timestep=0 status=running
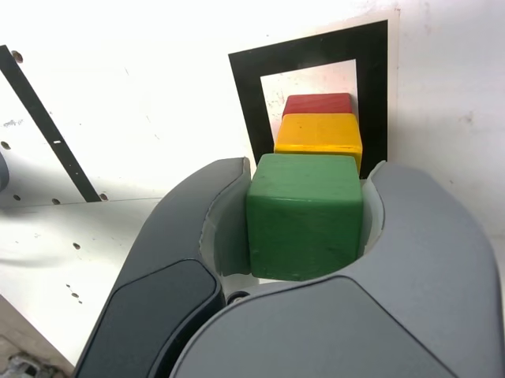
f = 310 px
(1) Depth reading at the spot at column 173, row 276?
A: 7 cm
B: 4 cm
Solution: A
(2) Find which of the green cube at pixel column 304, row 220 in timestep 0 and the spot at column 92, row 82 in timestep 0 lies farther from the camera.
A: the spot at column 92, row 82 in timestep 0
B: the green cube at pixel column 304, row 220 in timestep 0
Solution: A
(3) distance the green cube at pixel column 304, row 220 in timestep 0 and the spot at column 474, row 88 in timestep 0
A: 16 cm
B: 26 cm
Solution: A
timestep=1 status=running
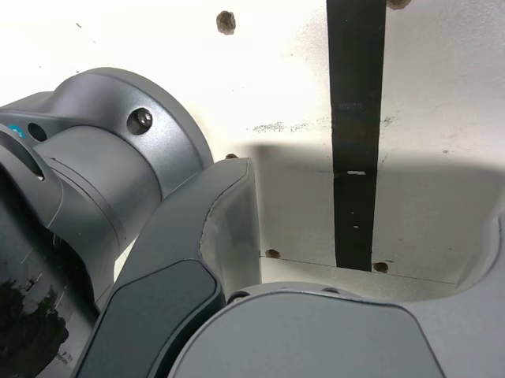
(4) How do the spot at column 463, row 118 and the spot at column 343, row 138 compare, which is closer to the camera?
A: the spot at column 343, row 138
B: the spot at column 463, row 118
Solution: B
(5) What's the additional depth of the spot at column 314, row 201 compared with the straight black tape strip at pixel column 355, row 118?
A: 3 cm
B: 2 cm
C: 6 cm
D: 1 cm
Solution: A
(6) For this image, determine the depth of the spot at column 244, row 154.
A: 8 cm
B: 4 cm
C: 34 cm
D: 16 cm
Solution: D
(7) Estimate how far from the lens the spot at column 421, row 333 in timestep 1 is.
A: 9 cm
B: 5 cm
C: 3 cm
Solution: B
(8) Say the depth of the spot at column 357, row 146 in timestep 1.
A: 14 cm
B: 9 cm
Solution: A
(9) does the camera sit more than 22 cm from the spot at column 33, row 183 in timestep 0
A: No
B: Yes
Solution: B
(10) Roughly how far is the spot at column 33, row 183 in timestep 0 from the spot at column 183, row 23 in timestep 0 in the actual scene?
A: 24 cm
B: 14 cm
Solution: A
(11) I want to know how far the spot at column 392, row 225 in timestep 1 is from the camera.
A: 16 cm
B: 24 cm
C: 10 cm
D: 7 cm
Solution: A
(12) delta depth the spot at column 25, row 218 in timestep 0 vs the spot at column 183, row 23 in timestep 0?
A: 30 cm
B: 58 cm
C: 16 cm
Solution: C
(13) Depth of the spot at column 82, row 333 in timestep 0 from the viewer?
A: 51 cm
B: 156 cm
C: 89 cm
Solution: A
